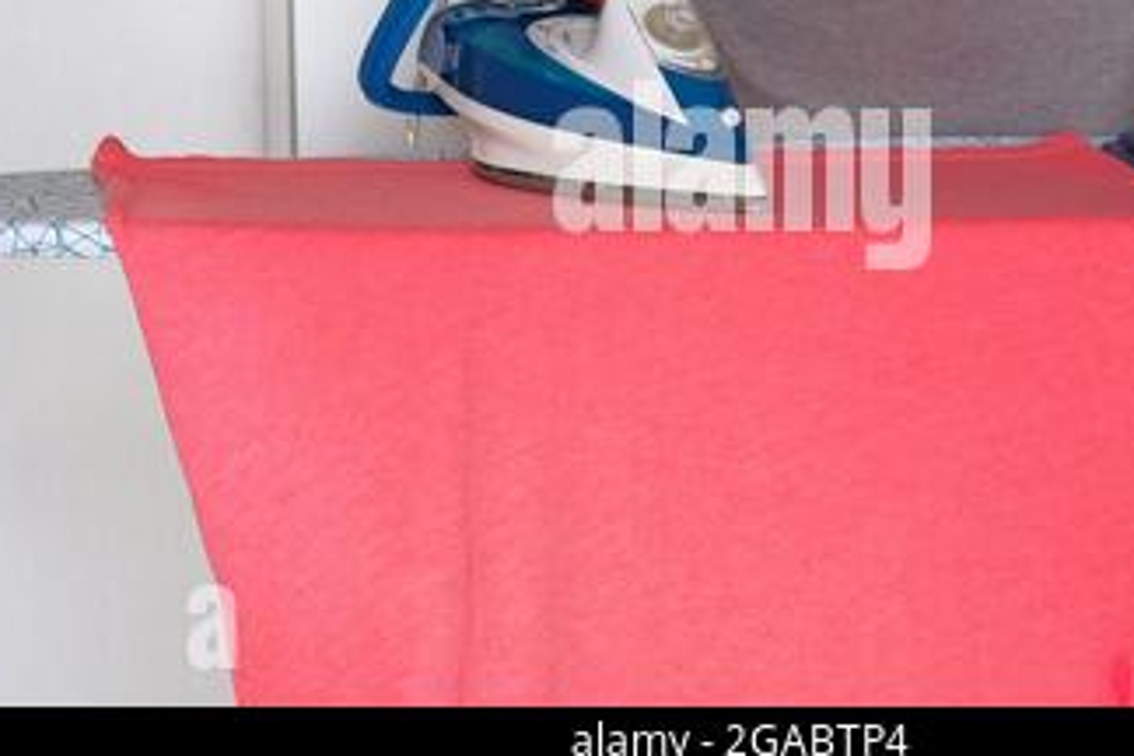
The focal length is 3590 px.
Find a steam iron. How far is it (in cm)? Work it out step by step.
Location: (568, 71)
Endpoints: (386, 12), (743, 134)
Apparent size = √((743 − 386)² + (134 − 12)²) = 377 px
Real size ≈ 25.4 cm
Distance = focal length × real size / apparent size = 3590 × 25.4 / 377 = 241.9 cm
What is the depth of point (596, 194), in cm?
233.6
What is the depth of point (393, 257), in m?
2.17
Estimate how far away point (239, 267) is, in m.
2.18
